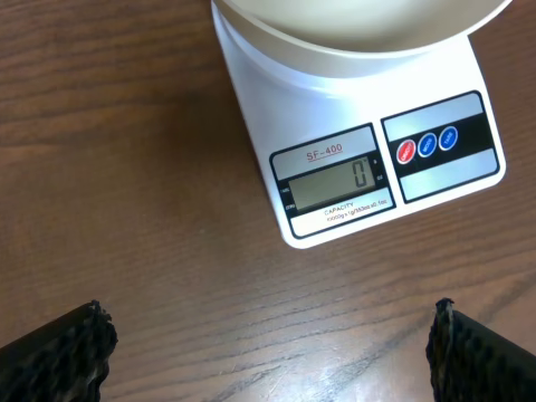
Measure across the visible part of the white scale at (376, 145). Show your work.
True size ≈ 15.2 cm
Opposite edges: (247, 130), (475, 57)
Size in the image = √((475 − 247)² + (130 − 57)²) = 239 px
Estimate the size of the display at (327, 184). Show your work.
True size ≈ 5.1 cm
Opposite edges: (292, 196), (371, 171)
Size in the image = √((371 − 292)² + (196 − 171)²) = 83 px
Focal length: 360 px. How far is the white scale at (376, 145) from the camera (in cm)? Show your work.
Depth = focal length × true size ÷ size in the image = 360 × 15.2 ÷ 239 = 22.9 cm
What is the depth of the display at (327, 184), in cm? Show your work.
Depth = focal length × true size ÷ size in the image = 360 × 5.1 ÷ 83 = 22.1 cm
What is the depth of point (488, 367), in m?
0.08
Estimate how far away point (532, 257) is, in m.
0.24
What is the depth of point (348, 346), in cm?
23.4
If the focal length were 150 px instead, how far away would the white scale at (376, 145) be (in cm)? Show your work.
Depth = focal length × true size ÷ size in the image = 150 × 15.2 ÷ 239 = 9.5 cm
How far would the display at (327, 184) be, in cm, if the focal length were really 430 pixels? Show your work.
Depth = focal length × true size ÷ size in the image = 430 × 5.1 ÷ 83 = 26.4 cm
